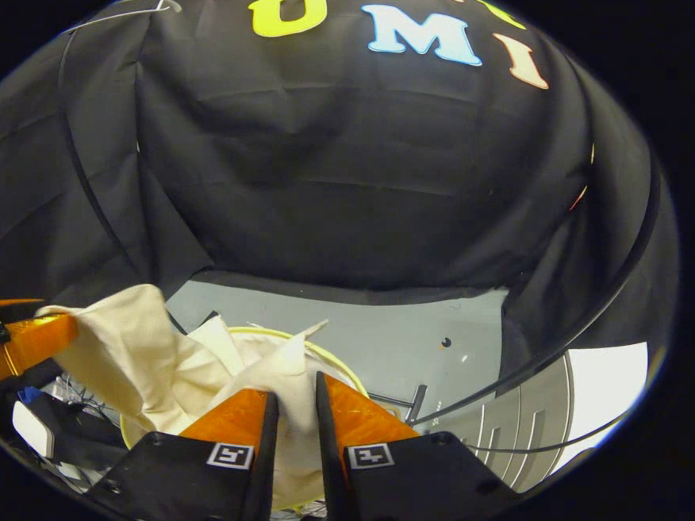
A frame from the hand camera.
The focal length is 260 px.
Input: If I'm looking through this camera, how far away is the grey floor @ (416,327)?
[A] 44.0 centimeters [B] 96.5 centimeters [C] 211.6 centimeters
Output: B
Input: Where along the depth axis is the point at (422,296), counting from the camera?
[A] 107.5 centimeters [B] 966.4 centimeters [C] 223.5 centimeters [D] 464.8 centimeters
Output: A
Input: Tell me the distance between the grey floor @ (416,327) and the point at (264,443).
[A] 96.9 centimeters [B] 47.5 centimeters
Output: A
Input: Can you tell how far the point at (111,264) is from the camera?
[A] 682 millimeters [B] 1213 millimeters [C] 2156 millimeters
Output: A
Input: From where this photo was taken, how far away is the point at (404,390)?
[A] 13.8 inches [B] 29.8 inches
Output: B
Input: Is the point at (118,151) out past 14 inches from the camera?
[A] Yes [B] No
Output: A
